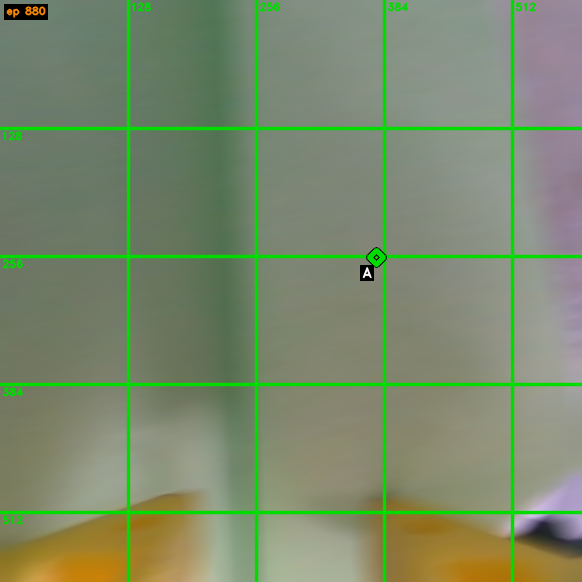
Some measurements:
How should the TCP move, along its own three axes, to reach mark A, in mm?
Should be 17 millimeters right, 36 millimeters up and 30 millimeters forward.
